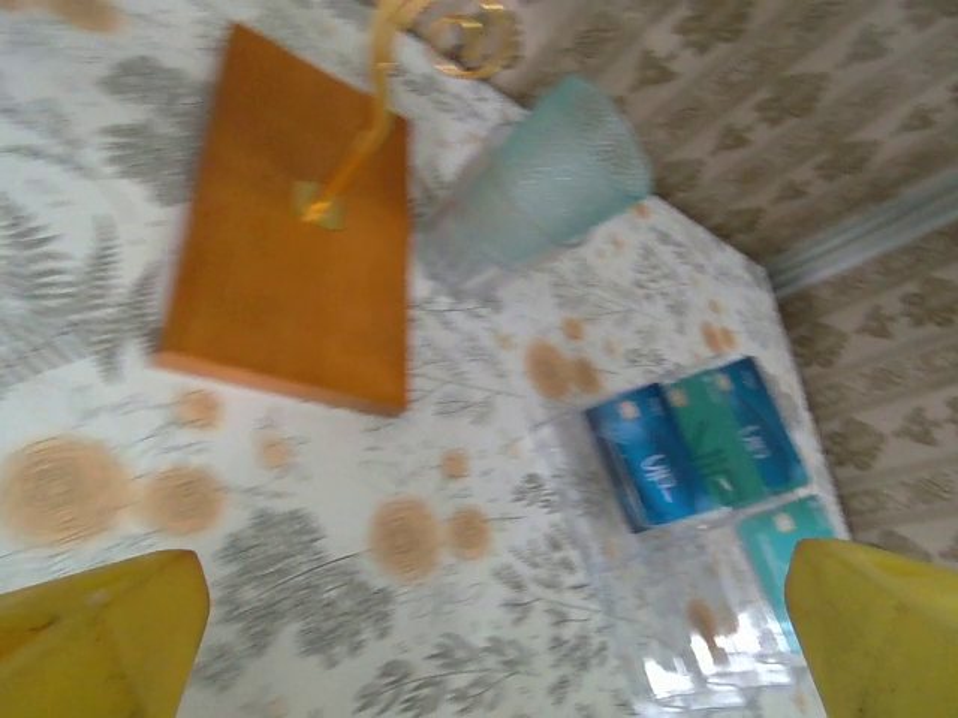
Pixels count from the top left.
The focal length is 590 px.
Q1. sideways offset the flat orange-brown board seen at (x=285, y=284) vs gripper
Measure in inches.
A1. From here, 3.9 inches left.

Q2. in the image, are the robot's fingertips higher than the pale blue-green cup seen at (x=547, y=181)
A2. No.

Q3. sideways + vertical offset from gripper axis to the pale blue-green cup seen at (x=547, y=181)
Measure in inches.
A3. Move the gripper 1.2 inches right and 0.9 inches up.

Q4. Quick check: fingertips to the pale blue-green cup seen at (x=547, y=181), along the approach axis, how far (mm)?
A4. 246 millimeters in the pointing direction.

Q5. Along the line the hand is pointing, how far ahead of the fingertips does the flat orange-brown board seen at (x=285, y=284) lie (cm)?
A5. Roughly 20.2 centimeters.

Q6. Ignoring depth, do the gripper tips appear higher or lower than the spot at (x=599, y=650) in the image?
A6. In the image, the gripper tips appear higher than the spot at (x=599, y=650).

